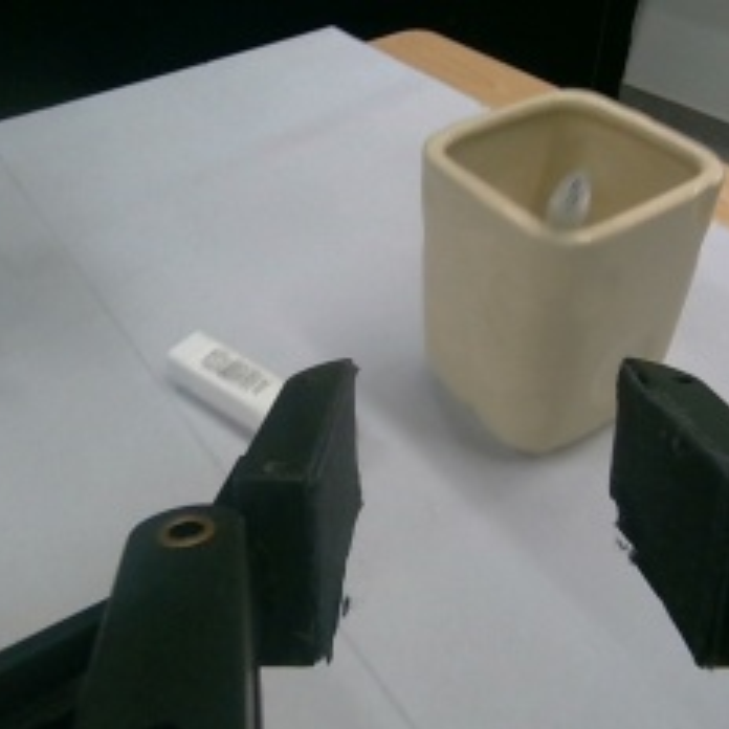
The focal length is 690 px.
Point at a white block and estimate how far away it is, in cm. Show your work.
Position in the image: (221, 375)
Edge pixels: (206, 402), (235, 354)
Apparent size = √((235 - 206)² + (402 - 354)²) = 56 px
Real size ≈ 2.3 cm
Depth = focal length × real size / apparent size = 690 × 2.3 / 56 = 28.3 cm
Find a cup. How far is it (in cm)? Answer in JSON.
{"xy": [564, 259], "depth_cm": 19.7}
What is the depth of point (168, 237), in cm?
38.2
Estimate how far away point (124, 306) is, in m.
0.341
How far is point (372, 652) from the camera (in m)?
0.220
